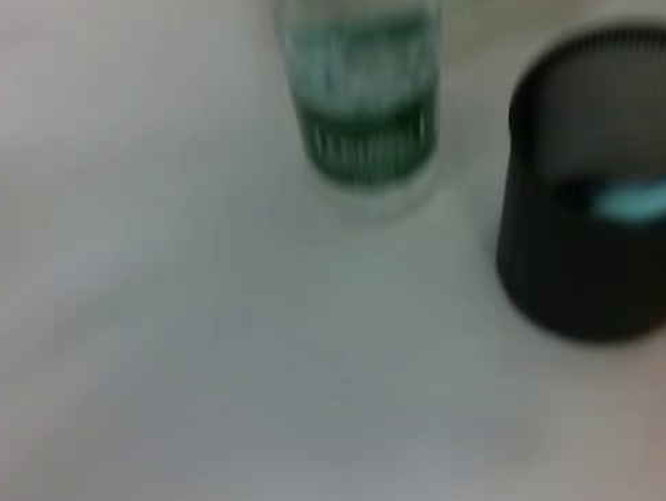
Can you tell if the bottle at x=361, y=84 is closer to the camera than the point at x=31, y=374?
yes
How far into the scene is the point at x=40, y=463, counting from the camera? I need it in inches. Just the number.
13.1
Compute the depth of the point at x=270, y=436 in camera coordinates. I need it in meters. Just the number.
0.327
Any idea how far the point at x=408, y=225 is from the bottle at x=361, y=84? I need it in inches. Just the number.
3.5
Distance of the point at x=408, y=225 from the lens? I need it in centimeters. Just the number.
36.8
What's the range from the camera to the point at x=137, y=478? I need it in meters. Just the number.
0.325
